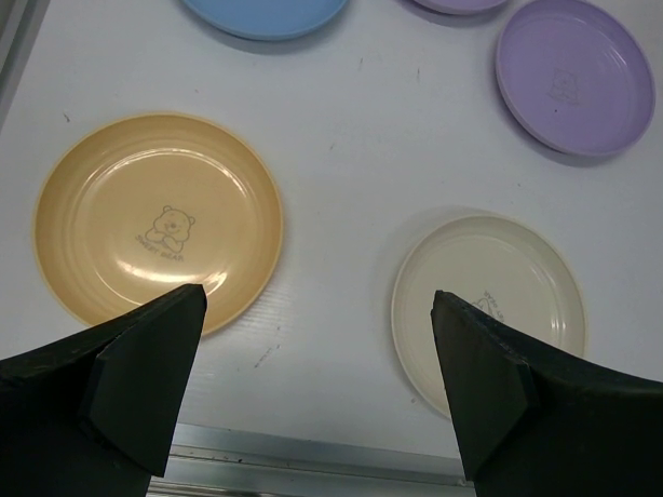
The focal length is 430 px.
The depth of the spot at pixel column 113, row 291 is 0.35 m.
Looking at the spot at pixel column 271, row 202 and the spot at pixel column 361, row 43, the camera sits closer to the spot at pixel column 271, row 202.
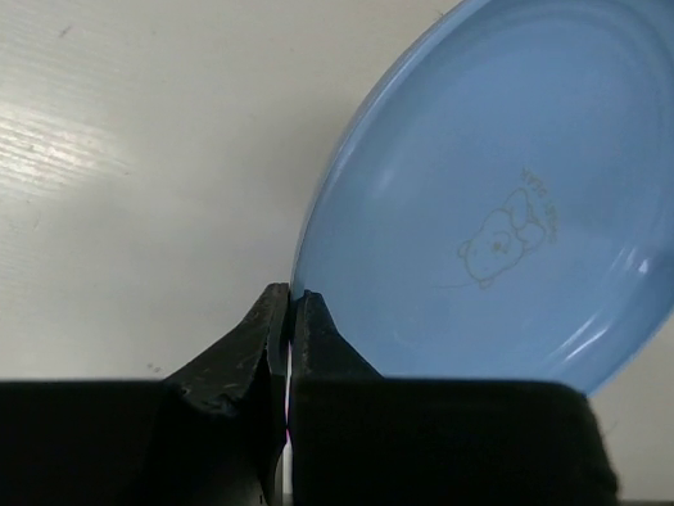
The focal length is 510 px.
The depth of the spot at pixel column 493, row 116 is 0.16 m.
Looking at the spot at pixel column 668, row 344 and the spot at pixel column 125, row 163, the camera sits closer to the spot at pixel column 125, row 163.
